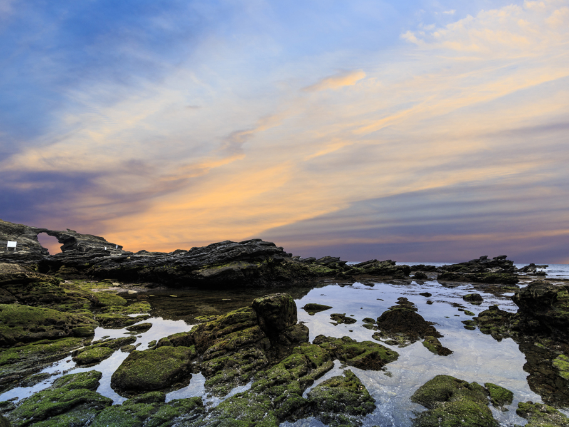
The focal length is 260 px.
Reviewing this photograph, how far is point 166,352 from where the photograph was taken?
12278mm

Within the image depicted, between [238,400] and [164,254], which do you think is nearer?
[238,400]

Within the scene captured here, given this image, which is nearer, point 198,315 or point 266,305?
point 266,305

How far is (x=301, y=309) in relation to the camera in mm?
24440

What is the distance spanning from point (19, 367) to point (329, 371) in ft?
46.7

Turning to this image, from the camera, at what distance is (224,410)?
8.72 m

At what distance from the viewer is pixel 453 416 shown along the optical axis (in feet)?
29.3

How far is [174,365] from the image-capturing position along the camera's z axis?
1135cm

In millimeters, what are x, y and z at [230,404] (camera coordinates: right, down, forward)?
(-1949, 6837, 9087)

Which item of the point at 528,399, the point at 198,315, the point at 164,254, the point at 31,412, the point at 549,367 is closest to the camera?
the point at 31,412

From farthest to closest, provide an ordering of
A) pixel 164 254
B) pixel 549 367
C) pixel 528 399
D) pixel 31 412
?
pixel 164 254 → pixel 549 367 → pixel 528 399 → pixel 31 412

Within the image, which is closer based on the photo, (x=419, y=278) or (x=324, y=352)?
(x=324, y=352)

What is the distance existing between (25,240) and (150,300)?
74.9 meters

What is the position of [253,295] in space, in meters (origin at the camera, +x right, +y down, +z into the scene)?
(-4.14, 10.74, 32.97)

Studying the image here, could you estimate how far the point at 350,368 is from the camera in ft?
40.8

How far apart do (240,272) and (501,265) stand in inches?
2671

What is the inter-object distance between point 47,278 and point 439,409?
94.1 ft

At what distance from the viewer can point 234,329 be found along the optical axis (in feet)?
50.1

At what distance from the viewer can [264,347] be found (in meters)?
14.3

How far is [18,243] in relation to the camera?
68.6 metres

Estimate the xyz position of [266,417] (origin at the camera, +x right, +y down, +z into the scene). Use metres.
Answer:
(-0.61, 6.80, 8.51)

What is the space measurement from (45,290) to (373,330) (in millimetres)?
25940

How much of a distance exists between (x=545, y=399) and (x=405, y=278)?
46.7 metres
